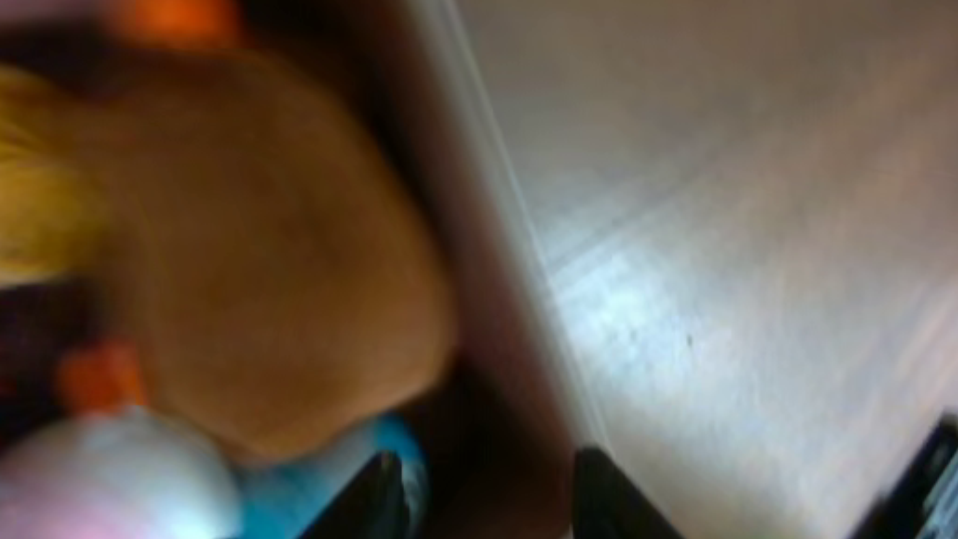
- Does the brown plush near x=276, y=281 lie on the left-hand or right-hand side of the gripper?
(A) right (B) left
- B
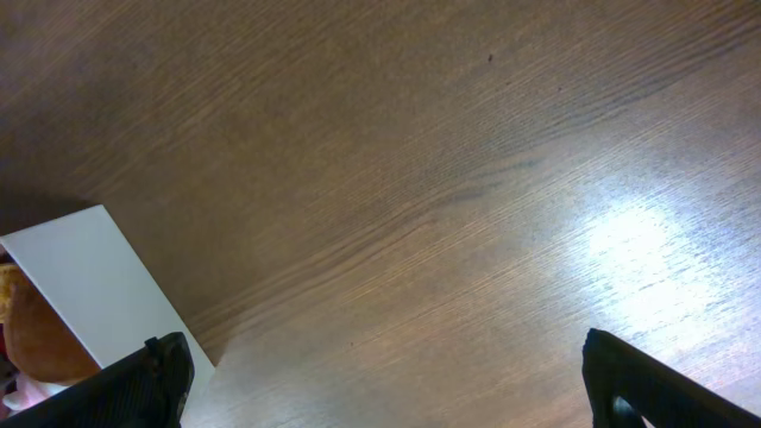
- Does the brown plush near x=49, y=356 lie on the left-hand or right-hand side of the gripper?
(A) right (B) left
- B
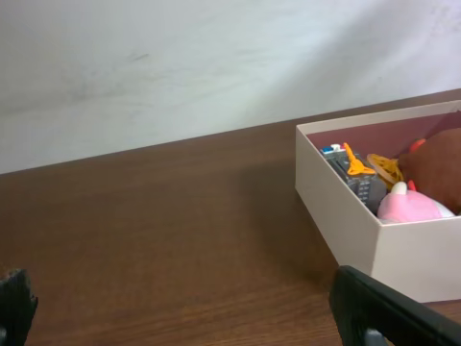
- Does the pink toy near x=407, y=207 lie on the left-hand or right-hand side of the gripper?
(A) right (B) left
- A
